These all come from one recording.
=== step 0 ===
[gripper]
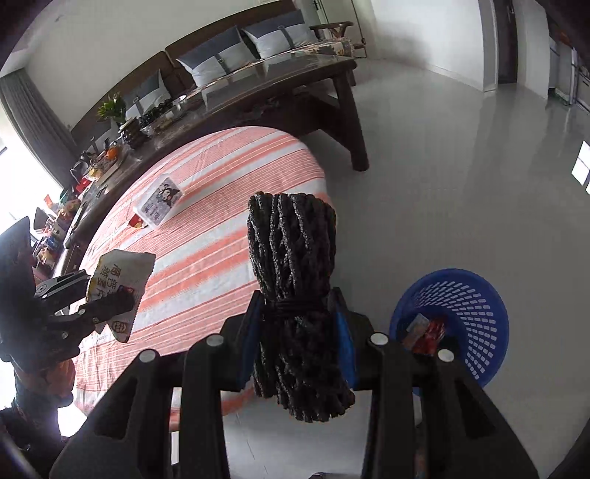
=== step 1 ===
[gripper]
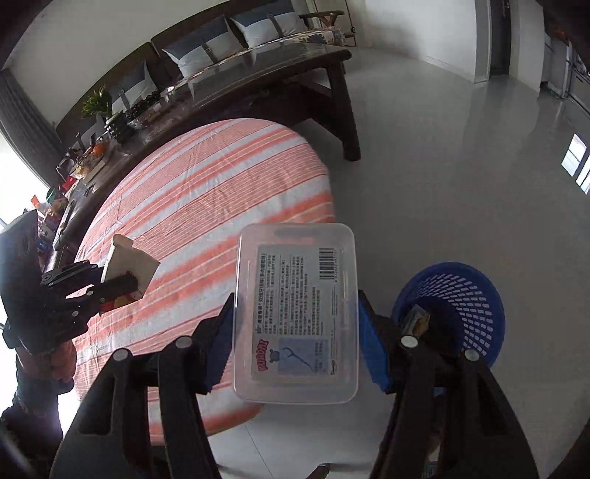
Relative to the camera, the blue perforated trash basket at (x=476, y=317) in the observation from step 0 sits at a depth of thirty-seven centimetres.
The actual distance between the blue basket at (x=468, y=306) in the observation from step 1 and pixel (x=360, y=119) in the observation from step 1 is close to one hundred eight centimetres.
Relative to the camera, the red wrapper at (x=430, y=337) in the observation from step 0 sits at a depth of forty-seven centimetres.
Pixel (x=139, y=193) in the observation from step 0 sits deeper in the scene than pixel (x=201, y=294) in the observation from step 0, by twenty-five centimetres.
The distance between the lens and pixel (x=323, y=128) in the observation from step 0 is one hundred centimetres.
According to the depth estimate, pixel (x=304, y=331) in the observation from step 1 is nine centimetres from the camera.
